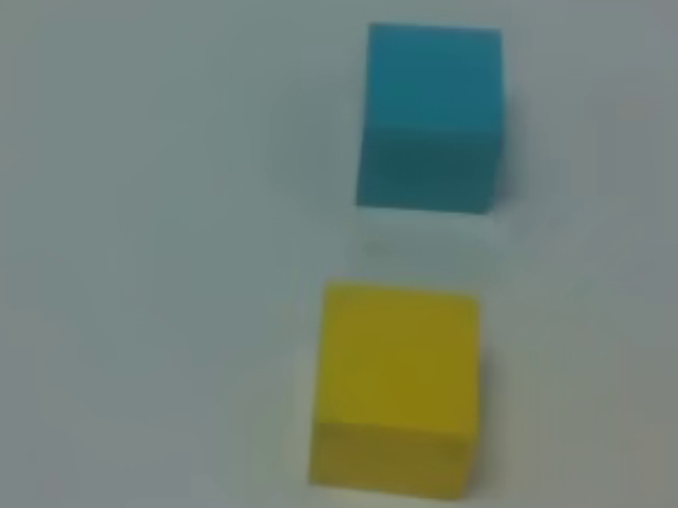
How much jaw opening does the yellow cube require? To grasp the yellow cube, the gripper must open about 4.0 cm.
